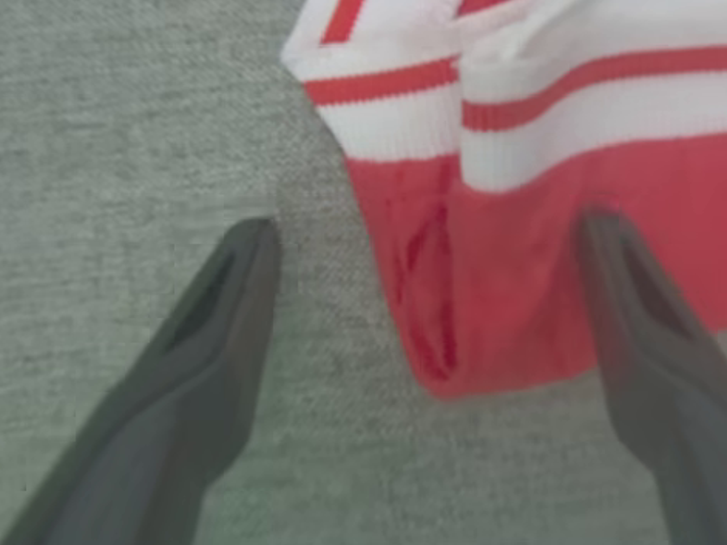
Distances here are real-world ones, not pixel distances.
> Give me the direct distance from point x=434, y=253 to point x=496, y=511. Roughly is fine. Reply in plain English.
Somewhere around 38 millimeters.
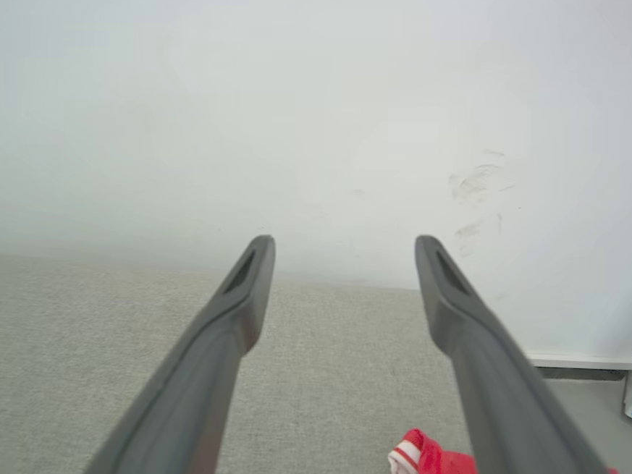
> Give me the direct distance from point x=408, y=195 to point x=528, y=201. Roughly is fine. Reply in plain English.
Somewhere around 212 millimeters.
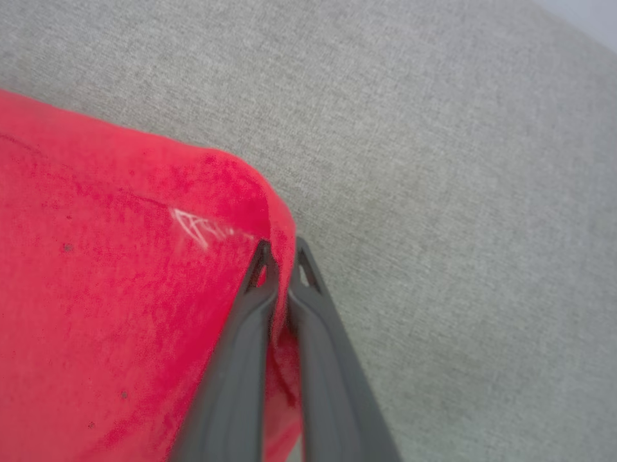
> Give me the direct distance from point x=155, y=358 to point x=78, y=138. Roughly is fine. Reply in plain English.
Somewhere around 101 millimeters.
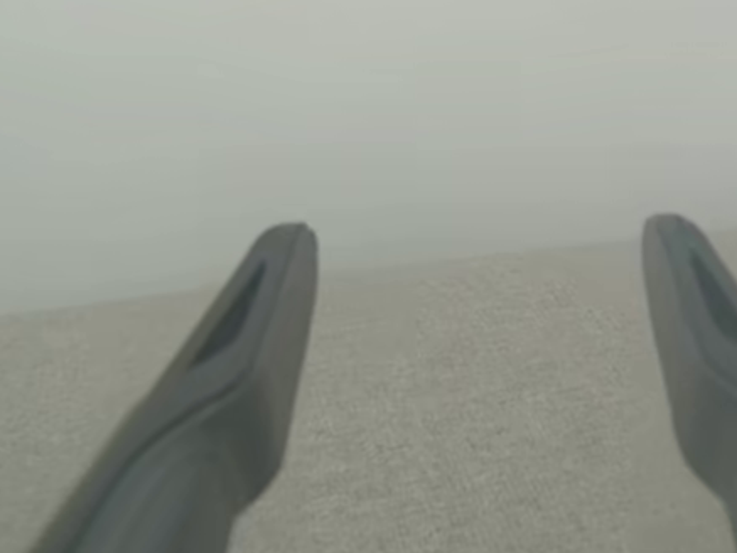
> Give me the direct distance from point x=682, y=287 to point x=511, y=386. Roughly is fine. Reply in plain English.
Somewhere around 263 millimeters.
